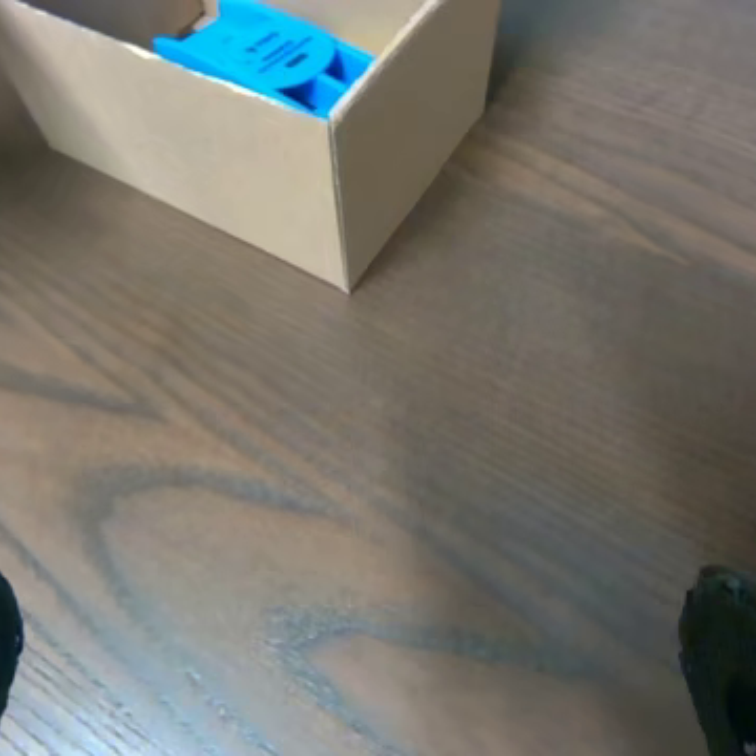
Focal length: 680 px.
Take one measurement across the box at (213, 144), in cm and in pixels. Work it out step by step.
Real size ≈ 21.2 cm
Edge pixels: (51, 144), (456, 144)
Size in pixels = 456 − 51 = 405 px
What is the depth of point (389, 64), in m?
0.241
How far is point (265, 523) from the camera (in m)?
0.263
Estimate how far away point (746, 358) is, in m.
0.283
